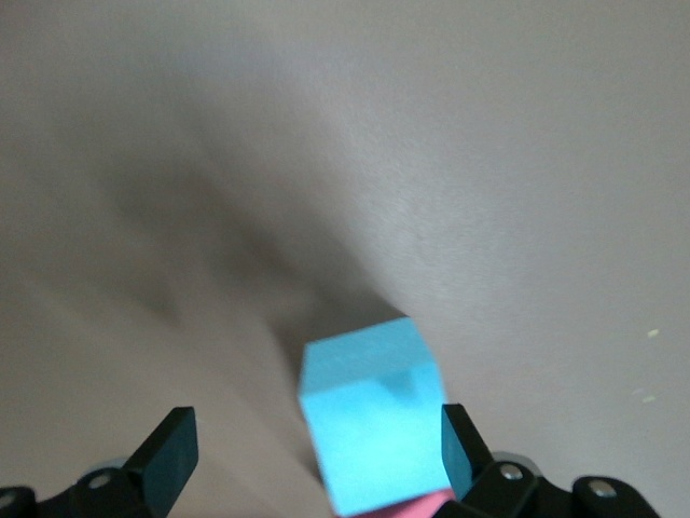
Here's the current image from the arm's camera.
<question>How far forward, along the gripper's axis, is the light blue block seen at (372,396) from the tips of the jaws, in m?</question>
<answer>0.010 metres</answer>
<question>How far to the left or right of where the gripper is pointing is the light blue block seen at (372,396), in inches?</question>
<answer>Right by 0.8 inches</answer>
